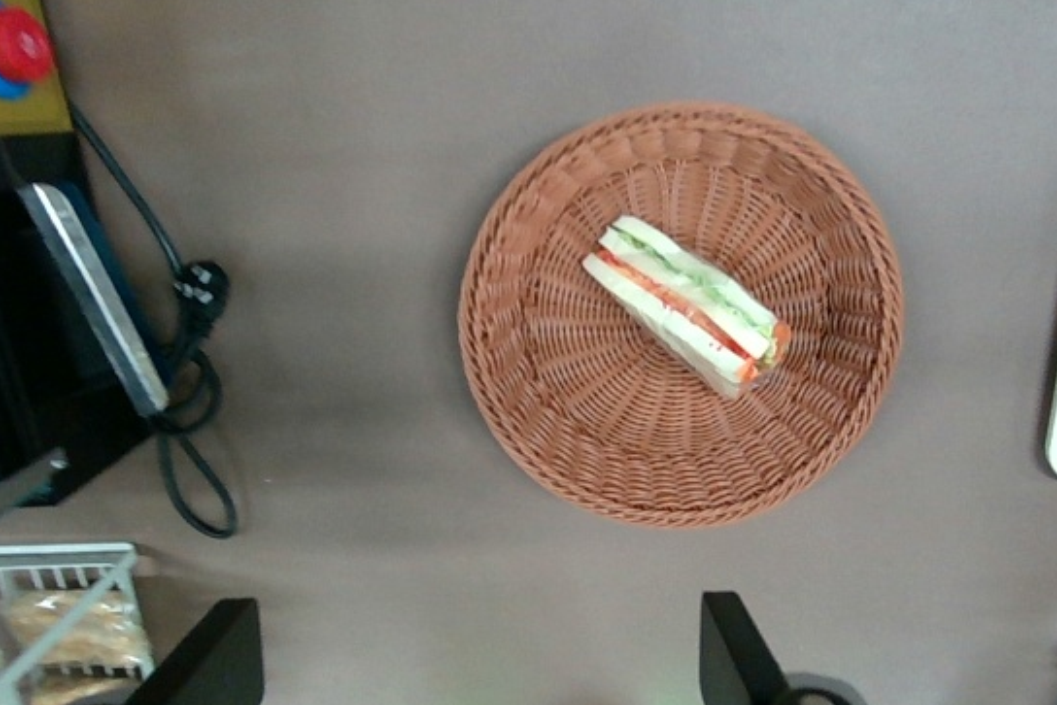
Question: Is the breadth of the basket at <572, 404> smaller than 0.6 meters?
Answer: yes

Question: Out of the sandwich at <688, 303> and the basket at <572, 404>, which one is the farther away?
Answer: the basket

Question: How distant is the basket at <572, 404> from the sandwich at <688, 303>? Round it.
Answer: 0.15 meters

